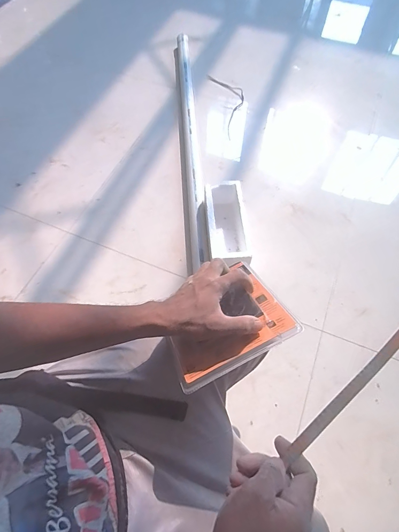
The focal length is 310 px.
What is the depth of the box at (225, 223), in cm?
90.9
